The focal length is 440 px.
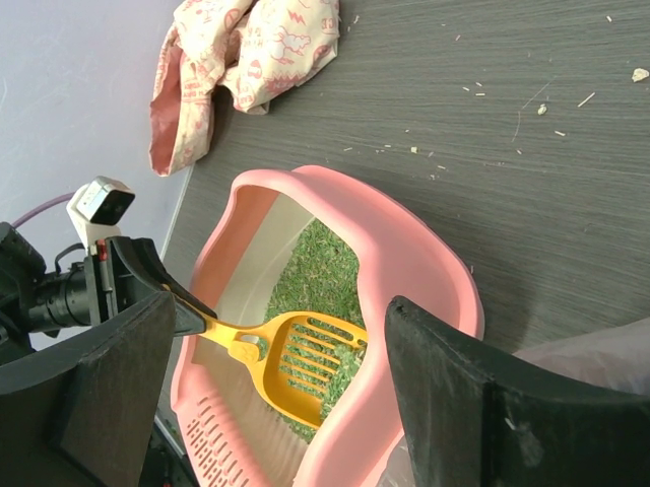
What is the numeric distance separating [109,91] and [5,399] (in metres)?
0.804

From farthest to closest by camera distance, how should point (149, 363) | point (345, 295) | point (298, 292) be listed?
point (298, 292), point (345, 295), point (149, 363)

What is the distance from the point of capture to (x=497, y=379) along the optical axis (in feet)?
0.258

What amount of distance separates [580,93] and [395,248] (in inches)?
8.35

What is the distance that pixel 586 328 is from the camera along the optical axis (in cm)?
34.3

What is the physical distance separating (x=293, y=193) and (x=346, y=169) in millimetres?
177

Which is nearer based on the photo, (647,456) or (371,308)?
(647,456)

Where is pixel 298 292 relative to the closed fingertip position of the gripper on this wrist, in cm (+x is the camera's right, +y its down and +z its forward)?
(-1.6, 3.8, 36.6)

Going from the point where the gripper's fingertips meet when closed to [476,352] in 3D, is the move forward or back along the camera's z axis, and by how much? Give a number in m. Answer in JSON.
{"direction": "back", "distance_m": 0.053}

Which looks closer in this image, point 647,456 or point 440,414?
point 647,456

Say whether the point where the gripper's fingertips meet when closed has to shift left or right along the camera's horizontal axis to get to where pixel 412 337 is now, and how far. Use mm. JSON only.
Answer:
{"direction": "right", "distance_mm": 40}

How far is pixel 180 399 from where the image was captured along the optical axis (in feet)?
1.663

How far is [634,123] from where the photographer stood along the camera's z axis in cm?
35.0

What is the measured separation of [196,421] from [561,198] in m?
0.429

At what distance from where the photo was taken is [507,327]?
1.247 feet

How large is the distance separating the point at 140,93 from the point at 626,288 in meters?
0.764

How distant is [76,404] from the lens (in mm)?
76

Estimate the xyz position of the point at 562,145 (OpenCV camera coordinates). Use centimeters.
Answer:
(19.5, -8.1, 38.0)

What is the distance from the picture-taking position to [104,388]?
8.8cm

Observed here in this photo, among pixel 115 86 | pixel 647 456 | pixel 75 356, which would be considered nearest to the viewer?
pixel 647 456

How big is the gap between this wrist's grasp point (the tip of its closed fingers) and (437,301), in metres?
0.189

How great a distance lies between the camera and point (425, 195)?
17.97 inches

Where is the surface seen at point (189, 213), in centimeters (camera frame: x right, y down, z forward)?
(-24.1, -5.3, 76.2)

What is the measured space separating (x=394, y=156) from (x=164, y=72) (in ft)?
1.523

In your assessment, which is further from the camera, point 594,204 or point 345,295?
point 345,295

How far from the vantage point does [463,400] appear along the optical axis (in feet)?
0.284

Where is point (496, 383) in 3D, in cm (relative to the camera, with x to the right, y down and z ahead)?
(2.9, 2.4, 7.7)
